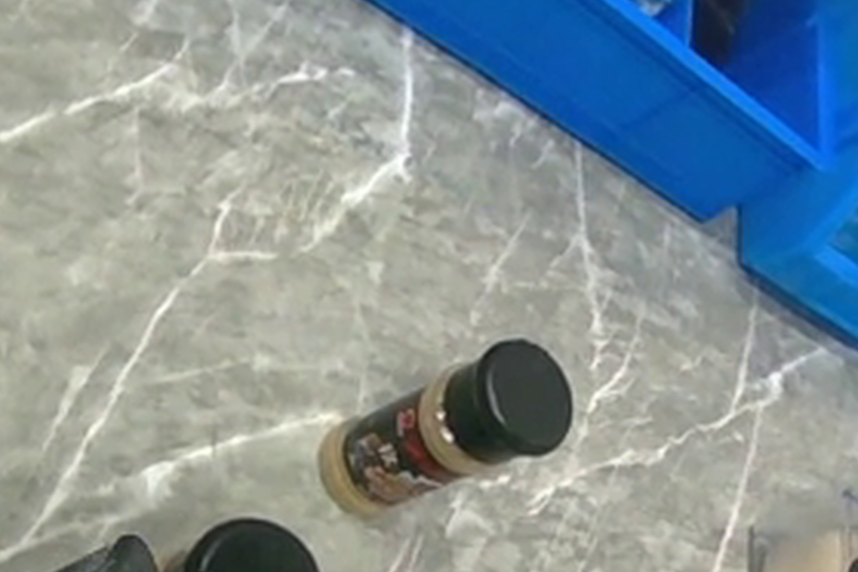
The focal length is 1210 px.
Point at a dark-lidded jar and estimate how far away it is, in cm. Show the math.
Position in the image: (496, 410)
Edge pixels: (429, 386), (461, 476)
Size in pixels = √((461 - 429)² + (476 - 386)²) = 96 px
Real size ≈ 3.4 cm
Depth = focal length · real size / size in pixels = 1210 · 3.4 / 96 = 42.9 cm
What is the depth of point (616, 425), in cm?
59.0
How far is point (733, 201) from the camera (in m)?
0.662
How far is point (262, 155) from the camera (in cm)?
49.1
